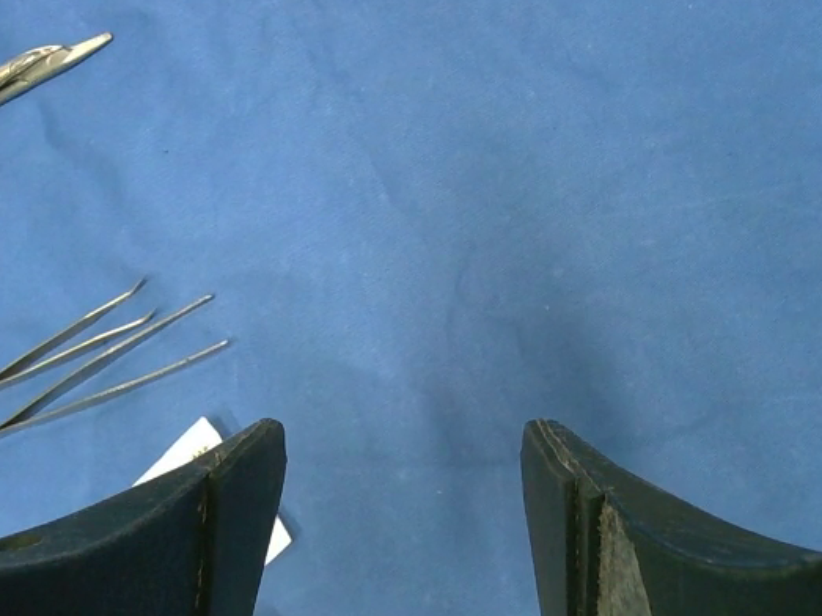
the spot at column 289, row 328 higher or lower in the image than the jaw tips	Higher
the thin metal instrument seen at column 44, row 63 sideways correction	Left 15 cm
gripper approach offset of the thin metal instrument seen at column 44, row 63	18 cm
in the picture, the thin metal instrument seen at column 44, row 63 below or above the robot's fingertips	Above
